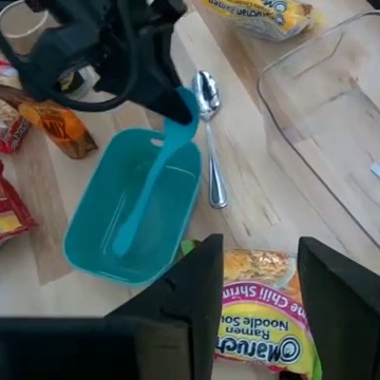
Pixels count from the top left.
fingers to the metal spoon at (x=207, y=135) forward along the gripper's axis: 32.6 cm
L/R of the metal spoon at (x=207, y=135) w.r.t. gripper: left
